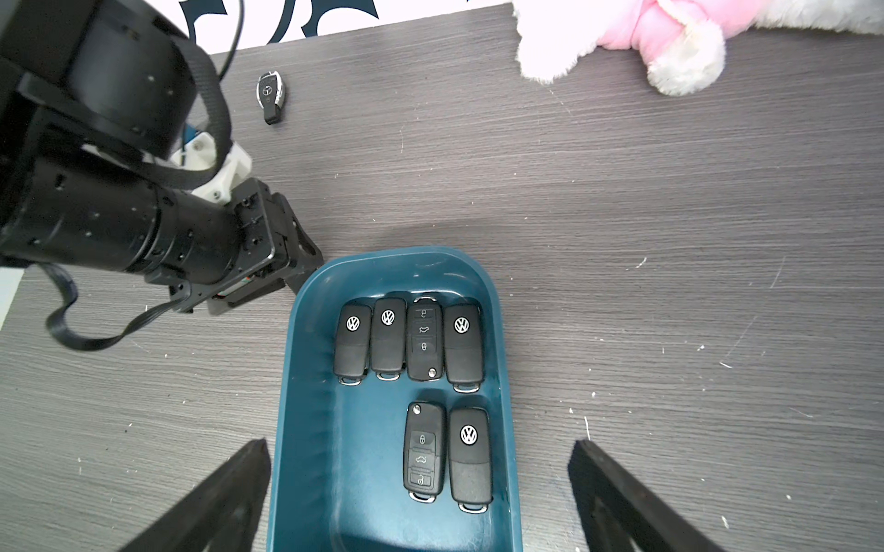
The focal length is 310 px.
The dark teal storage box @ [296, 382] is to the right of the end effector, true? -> no
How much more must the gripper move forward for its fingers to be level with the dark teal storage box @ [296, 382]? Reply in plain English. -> To be level with the dark teal storage box @ [296, 382], the gripper must still advance 4.8 in.
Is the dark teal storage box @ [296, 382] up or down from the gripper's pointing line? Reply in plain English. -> To aim directly at the dark teal storage box @ [296, 382], the end effector must shift, in its own frame, down.
